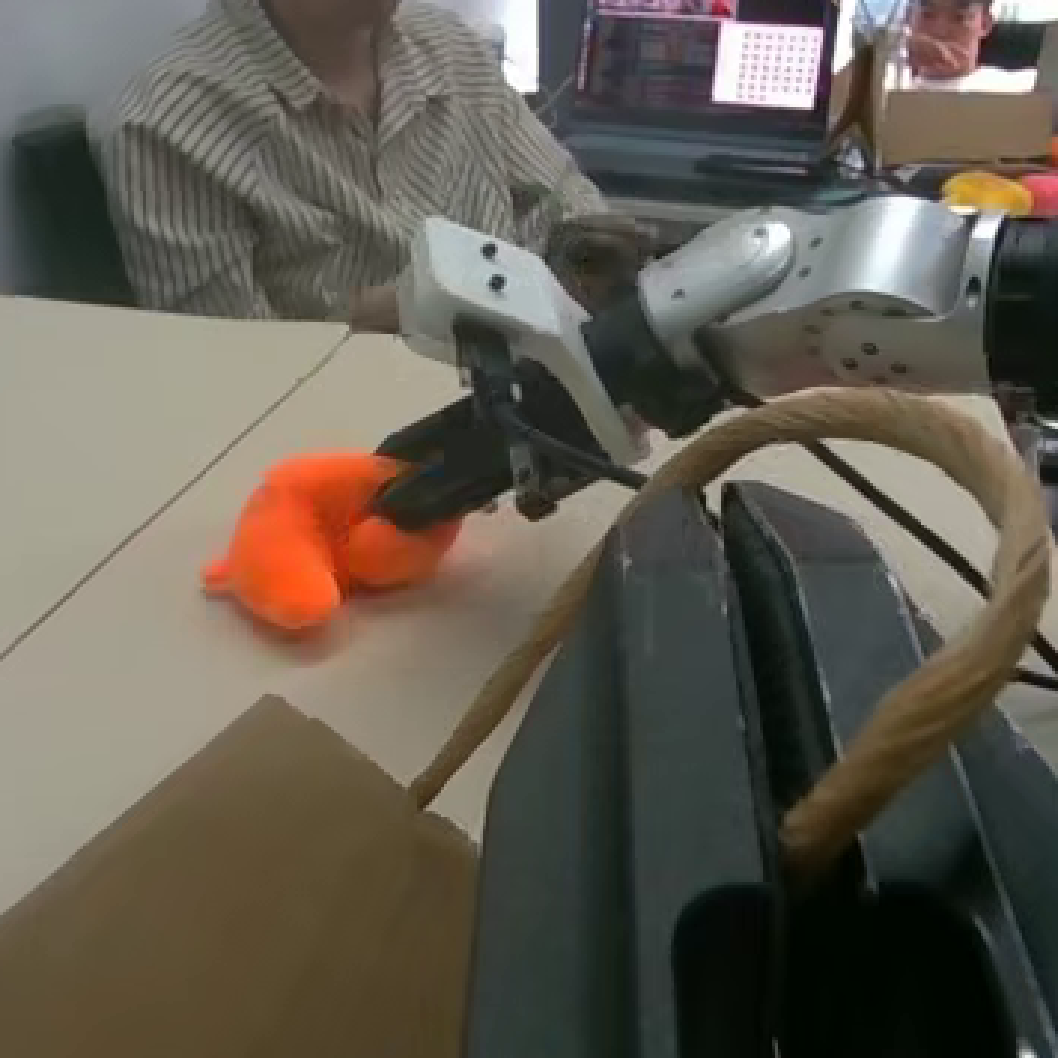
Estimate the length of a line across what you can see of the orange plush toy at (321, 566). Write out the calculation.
Actual span ≈ 8.0 cm
Opposite edges: (284, 626), (389, 460)
Span in pixels = √((389 - 284)² + (626 - 460)²) = 196 px
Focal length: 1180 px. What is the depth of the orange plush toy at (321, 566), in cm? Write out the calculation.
Distance = focal length · actual span / span in pixels = 1180 · 8.0 / 196 = 48.2 cm
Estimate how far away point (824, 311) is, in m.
0.38
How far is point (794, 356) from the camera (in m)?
0.40
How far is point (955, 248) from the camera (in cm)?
37.5
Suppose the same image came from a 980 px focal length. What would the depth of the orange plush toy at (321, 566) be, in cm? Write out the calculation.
Distance = focal length · actual span / span in pixels = 980 · 8.0 / 196 = 40.0 cm
